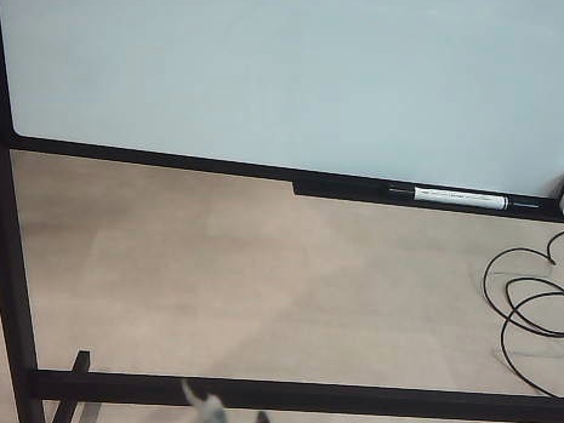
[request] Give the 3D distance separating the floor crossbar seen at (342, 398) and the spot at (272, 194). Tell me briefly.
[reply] Straight-line distance, the floor crossbar seen at (342, 398) to the spot at (272, 194): 116.3 centimetres.
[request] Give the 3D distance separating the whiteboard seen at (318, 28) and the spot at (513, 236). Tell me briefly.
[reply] Straight-line distance, the whiteboard seen at (318, 28) to the spot at (513, 236): 156.2 centimetres.
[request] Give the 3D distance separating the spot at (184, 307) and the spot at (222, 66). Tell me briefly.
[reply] Straight-line distance, the spot at (184, 307) to the spot at (222, 66): 95.1 centimetres.
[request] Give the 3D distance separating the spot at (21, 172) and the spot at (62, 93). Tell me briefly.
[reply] Straight-line distance, the spot at (21, 172) to the spot at (62, 93): 142.0 centimetres.
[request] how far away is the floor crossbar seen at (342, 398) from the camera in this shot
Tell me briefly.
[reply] The floor crossbar seen at (342, 398) is at a depth of 80.2 centimetres.
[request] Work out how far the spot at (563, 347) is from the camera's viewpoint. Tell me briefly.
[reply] In camera coordinates, the spot at (563, 347) has a depth of 144.2 centimetres.
